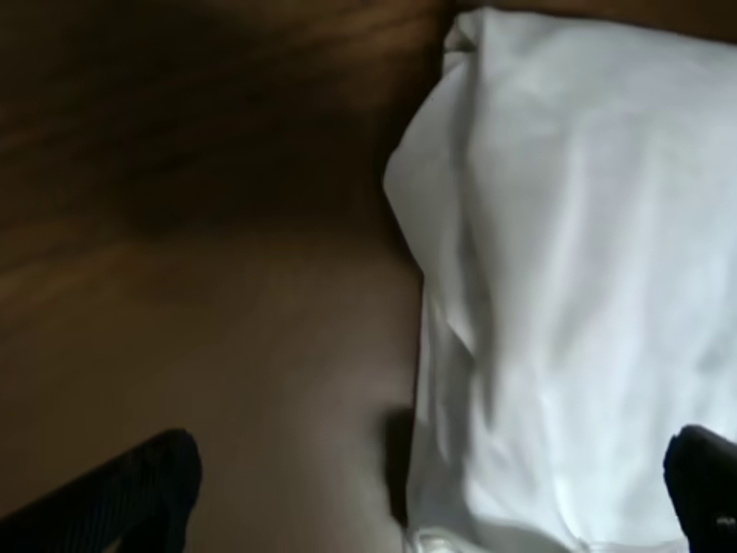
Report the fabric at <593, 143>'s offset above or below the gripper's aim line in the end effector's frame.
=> Up 0.04 m
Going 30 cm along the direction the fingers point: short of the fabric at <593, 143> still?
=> No
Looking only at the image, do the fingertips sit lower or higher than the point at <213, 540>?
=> Higher
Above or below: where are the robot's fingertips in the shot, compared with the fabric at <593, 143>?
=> Below
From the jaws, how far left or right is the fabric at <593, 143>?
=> Right 0.06 m
